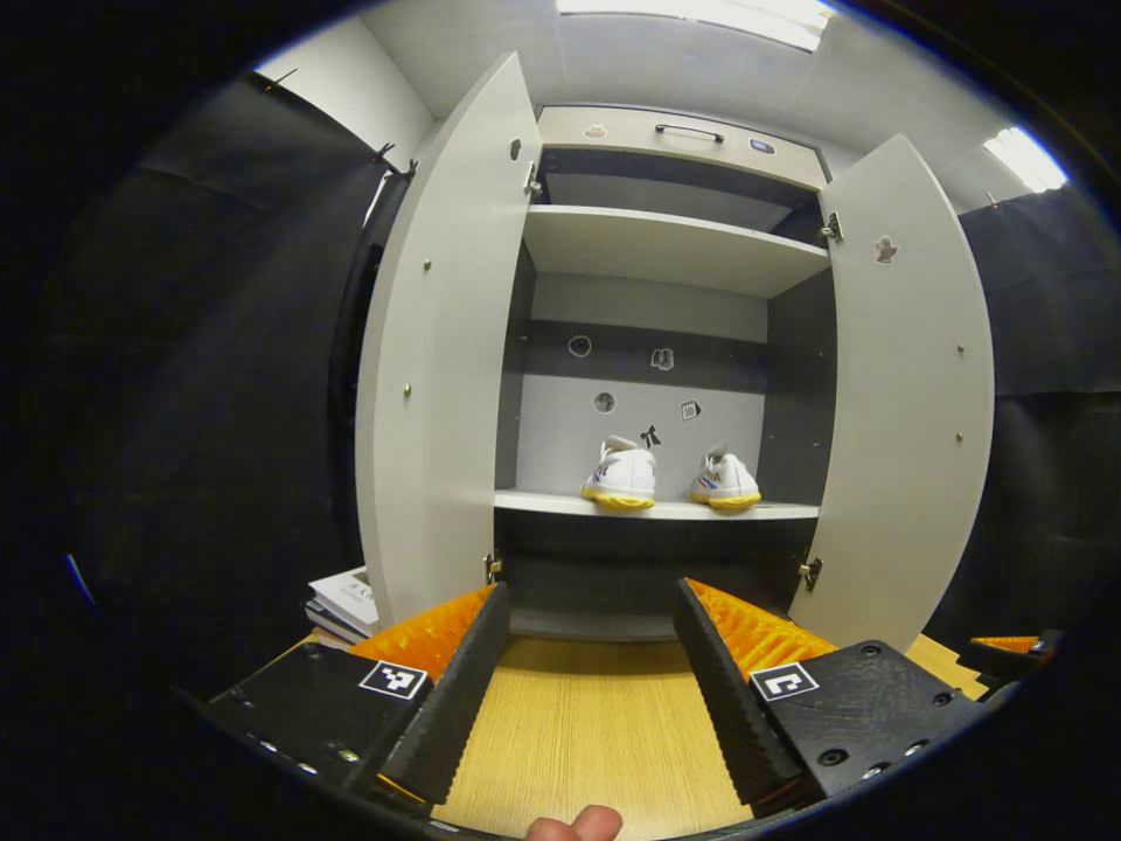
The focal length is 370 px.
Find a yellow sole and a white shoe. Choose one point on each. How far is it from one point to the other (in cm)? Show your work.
Yellow sole: pixel (730, 504), depth: about 39.9 cm
White shoe: pixel (621, 482), depth: about 36.5 cm
Offset in the image plane: about 13.1 cm
Depth offset = 39.9 - 36.5 = 3.4 cm
Total distance = sqrt(offset in the image plane^2 + depth offset^2) = sqrt(13.1^2 + 3.4^2) = 13.5 cm
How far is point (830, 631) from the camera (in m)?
0.345
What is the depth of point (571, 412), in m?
0.661
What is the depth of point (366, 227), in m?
0.723
